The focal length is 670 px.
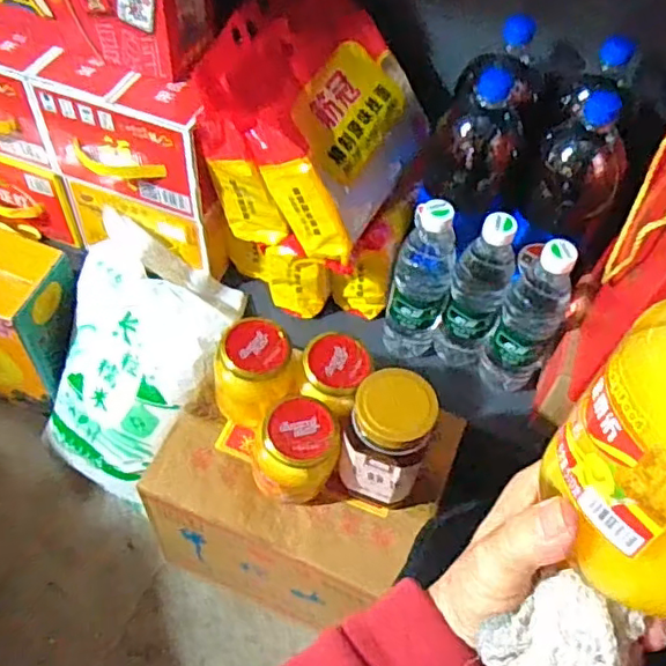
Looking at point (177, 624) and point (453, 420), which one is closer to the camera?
point (453, 420)

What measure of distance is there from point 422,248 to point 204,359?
290 mm

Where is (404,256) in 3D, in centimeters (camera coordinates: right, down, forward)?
(7.9, -8.5, 74.8)

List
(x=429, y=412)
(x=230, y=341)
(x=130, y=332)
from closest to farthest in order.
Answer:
(x=429, y=412)
(x=230, y=341)
(x=130, y=332)

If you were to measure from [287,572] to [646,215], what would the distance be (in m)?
0.544

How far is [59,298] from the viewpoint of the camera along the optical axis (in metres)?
0.881

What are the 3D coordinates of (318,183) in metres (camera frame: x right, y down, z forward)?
(-0.015, -0.155, 0.697)

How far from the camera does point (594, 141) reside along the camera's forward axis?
672mm

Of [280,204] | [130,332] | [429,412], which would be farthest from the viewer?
[130,332]

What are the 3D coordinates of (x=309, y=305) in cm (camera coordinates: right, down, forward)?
(-3.1, -3.5, 87.2)

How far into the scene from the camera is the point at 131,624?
90.4 cm

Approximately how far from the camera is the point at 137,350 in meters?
0.834

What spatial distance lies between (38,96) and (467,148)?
18.65 inches

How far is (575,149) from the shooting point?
2.244ft

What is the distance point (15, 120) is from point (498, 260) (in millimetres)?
586

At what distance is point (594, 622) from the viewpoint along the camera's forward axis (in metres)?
0.243

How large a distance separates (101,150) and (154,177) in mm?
71

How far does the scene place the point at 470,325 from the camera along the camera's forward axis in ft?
2.535

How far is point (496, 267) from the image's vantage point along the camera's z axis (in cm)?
72.7

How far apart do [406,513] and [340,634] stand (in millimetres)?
413

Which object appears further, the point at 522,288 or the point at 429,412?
the point at 522,288

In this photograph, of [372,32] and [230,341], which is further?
[372,32]

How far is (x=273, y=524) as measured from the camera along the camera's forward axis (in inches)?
27.64
